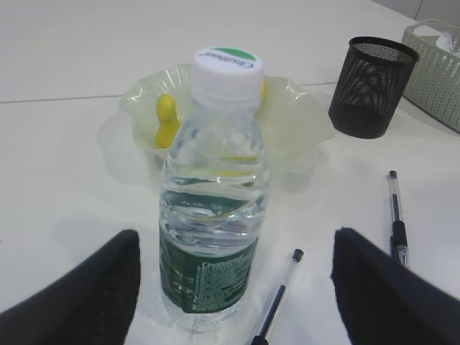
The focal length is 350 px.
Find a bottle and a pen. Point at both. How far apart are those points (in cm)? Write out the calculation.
Bottle: at (214, 177), depth ≈ 16.3 cm
Pen: at (398, 240), depth ≈ 31.0 cm
Gap in the image plane ≈ 16.5 cm
Depth gap = 31.0 − 16.3 = 14.7 cm
Straight-line distance = √(gap in the image plane² + depth gap²) = √(16.5² + 14.7²) = 22.1 cm
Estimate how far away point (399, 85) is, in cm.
41.4
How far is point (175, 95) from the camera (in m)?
0.419
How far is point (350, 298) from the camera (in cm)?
10.5
